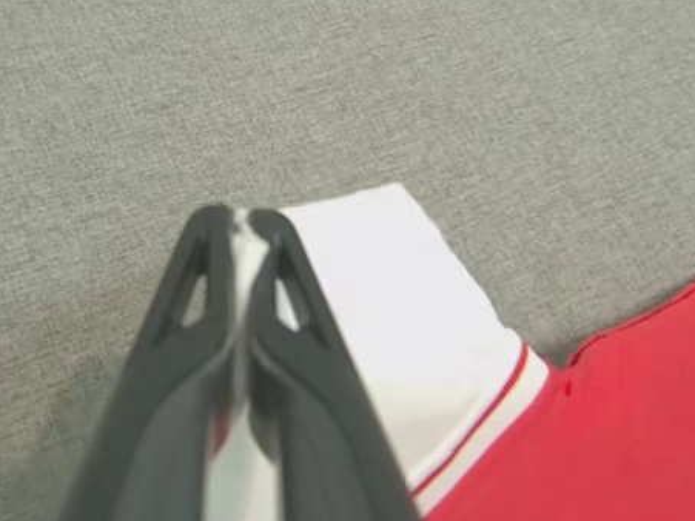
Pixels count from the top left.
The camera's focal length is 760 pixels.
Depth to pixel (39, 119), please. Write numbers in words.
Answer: Twenty-one centimetres.
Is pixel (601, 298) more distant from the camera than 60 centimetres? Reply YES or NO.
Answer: NO.
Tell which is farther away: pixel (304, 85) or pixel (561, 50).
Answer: Pixel (561, 50).
